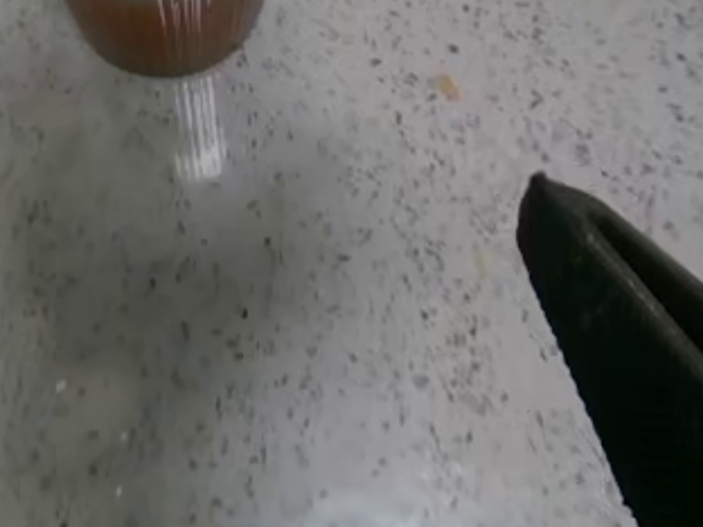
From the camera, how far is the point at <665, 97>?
28.2 cm
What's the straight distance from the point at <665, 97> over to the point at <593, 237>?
19.3 cm
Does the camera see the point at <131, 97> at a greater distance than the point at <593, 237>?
yes
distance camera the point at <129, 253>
24.0 cm
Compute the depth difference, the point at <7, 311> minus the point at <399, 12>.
-4.2 cm
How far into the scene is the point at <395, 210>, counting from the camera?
25.8 cm
